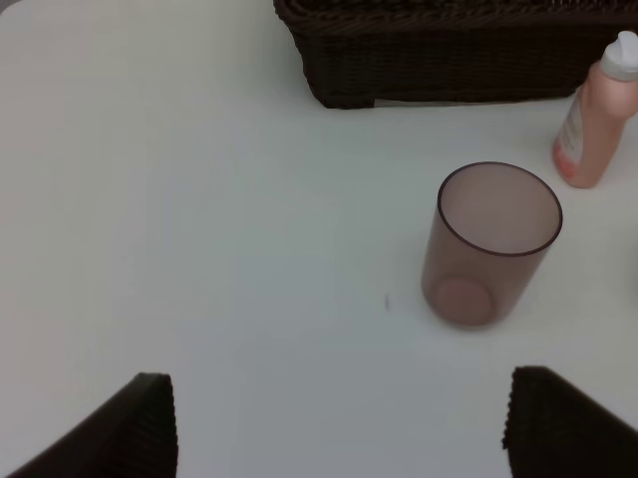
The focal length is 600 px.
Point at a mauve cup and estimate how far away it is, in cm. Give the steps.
Location: (496, 224)
Endpoints: (476, 325), (509, 164)
Apparent size = sqrt((509 - 476)**2 + (325 - 164)**2) = 164 px
True size ~ 10.5 cm
Depth = focal length * true size / apparent size = 600 * 10.5 / 164 = 38.4 cm
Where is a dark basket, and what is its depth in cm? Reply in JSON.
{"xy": [369, 50], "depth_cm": 46.8}
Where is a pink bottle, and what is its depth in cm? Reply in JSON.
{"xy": [605, 102], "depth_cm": 41.9}
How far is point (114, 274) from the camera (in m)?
0.427
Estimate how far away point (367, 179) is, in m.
0.482
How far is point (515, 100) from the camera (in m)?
0.535
